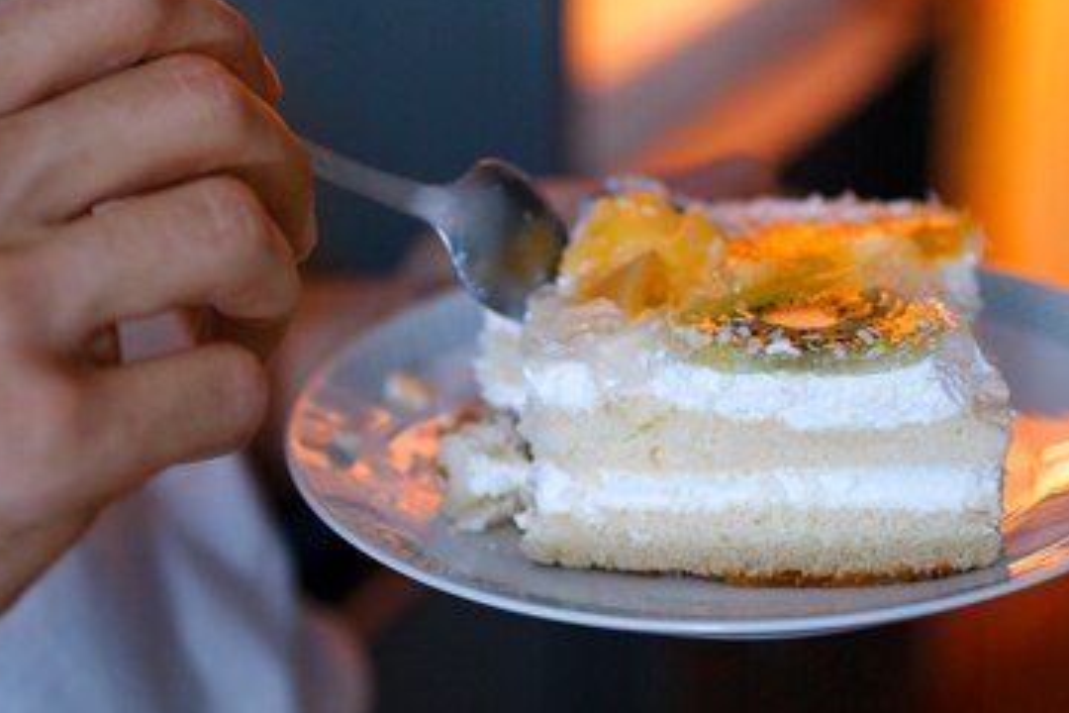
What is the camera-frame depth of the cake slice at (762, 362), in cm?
61.4
